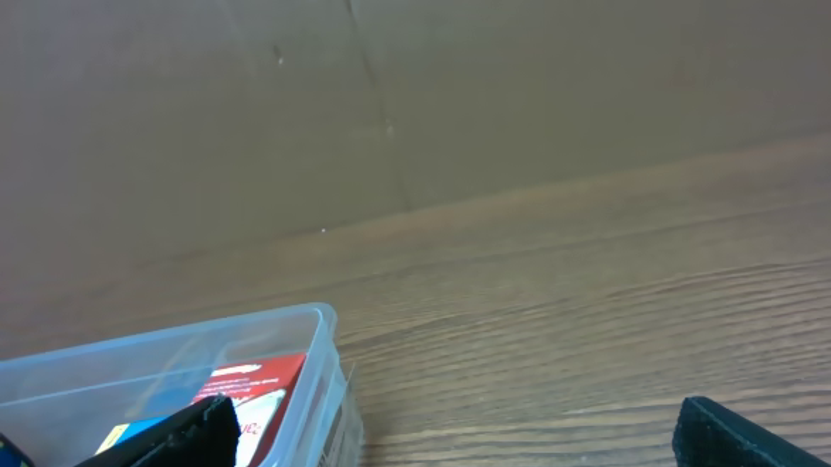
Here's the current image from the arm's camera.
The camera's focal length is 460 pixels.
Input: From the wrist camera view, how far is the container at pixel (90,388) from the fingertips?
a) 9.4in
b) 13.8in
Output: b
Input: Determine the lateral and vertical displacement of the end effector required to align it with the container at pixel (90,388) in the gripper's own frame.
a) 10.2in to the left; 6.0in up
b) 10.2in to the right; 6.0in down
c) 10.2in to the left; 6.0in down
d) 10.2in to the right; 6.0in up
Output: c
